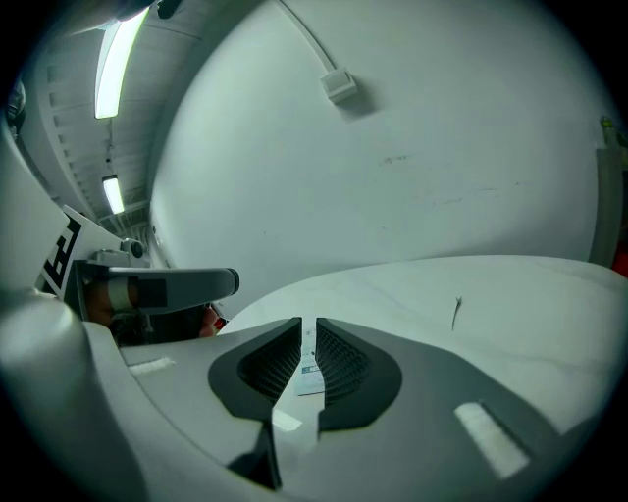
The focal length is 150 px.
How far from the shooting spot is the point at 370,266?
0.494 meters

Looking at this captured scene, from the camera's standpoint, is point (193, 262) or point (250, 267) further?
point (193, 262)

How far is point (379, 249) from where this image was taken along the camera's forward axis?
1.512 ft

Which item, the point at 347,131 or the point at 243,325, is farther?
the point at 243,325

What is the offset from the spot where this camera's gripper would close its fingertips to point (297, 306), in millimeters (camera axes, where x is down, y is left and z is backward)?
(123, 37, -321)

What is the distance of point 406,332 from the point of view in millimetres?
221

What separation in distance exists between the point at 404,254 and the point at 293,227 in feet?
1.347

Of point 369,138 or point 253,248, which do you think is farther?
point 253,248

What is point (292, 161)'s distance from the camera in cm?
47.1

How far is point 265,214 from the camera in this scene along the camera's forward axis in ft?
2.042

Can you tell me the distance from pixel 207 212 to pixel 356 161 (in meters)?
0.941

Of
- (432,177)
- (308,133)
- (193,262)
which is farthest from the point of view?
(193,262)

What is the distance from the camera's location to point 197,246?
45.13 inches

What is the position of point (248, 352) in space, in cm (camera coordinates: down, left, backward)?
(5.2, 3.2, -6.1)

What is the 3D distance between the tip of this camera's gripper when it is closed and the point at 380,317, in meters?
0.251

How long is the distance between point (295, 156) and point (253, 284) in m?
0.773

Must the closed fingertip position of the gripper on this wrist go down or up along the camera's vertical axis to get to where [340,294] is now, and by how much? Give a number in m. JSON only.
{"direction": "down", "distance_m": 0.082}

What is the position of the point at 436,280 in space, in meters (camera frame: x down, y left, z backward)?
(0.082, -0.305, -0.299)

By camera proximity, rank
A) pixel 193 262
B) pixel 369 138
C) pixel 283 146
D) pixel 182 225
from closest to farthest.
pixel 369 138, pixel 283 146, pixel 182 225, pixel 193 262

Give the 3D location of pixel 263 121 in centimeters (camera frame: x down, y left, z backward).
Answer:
(-48.4, 18.6, -44.7)

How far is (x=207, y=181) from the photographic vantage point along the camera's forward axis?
0.735 m

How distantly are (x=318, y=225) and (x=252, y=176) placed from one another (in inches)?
14.04

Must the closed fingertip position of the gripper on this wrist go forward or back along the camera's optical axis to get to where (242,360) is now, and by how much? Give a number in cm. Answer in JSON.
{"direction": "back", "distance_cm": 5.1}

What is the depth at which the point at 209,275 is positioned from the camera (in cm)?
9.8

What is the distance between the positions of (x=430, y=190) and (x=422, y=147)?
118 mm

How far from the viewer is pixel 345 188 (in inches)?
17.10

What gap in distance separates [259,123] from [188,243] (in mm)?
1387
